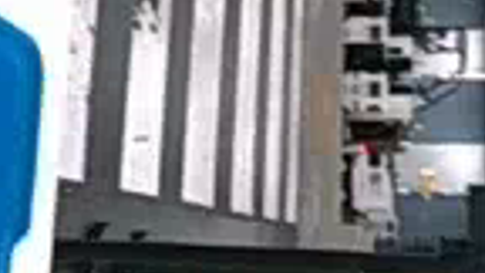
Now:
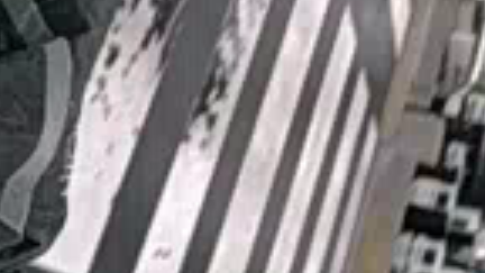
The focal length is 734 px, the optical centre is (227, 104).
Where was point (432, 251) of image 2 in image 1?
[376, 82]
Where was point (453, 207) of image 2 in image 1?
[386, 37]
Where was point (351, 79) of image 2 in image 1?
out of view
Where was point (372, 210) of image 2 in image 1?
[314, 57]
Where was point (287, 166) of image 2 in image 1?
[231, 32]
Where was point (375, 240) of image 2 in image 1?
[322, 85]
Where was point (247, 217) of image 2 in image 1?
[206, 87]
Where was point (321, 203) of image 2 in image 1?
[268, 61]
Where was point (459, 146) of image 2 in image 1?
out of view
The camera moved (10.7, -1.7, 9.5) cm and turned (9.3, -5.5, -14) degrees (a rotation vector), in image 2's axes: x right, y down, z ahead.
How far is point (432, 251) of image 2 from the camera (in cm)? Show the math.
Same point in image 1: (376, 82)
Lens distortion: small
Corrected for the turn = (376, 82) rotated by (-9.3, 5.5, 14) degrees = (439, 249)
Parallax in x = 439 - 432 = 7 px, too small to triangulate
Estimated depth ~ 928.5 cm
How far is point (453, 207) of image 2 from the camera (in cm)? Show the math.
Same point in image 1: (386, 37)
Lens distortion: small
Corrected for the turn = (386, 37) rotated by (-9.3, 5.5, 14) degrees = (459, 206)
Parallax in x = 459 - 453 = 6 px, too small to triangulate
Estimated depth ~ 980.6 cm
